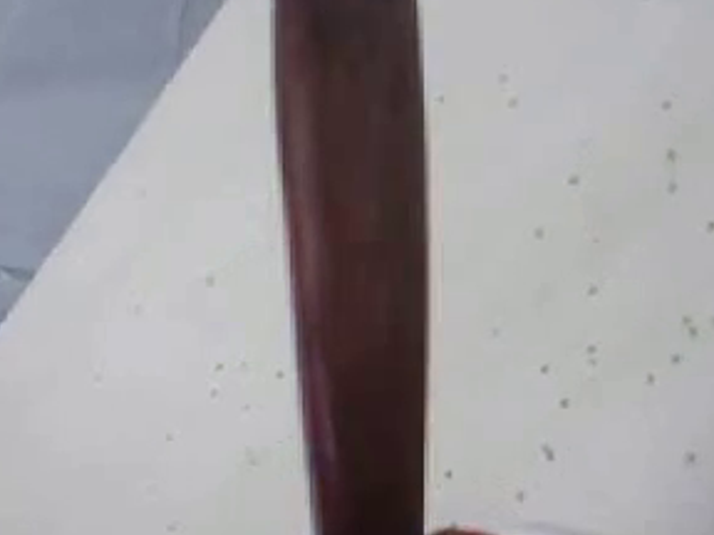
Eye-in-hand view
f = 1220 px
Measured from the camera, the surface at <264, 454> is 31.7 cm away.
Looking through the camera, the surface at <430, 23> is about 29.1 cm away.
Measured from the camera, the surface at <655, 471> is 20.9 cm away.
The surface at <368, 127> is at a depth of 8.5 cm.
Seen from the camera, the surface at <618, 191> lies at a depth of 22.9 cm.
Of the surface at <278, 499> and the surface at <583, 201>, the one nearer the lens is the surface at <583, 201>.
